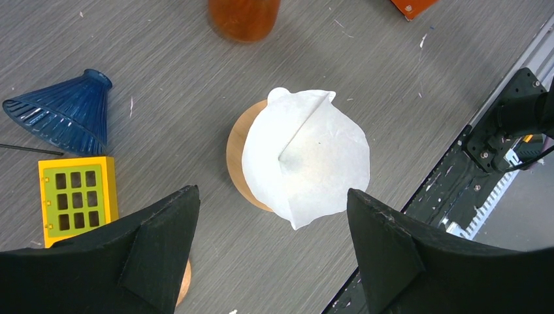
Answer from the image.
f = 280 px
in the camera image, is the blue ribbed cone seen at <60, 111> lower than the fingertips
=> no
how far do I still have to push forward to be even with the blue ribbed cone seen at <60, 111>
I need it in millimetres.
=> 116 mm
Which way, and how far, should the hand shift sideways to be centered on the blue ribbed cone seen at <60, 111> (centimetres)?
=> 19.7 cm left
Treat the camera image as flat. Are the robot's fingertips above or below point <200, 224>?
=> above
